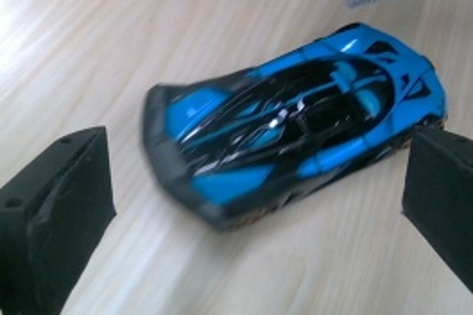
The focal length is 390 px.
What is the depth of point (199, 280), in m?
0.166
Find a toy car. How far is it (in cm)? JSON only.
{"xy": [258, 133], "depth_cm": 16.6}
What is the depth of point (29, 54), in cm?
22.4
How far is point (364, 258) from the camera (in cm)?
17.0
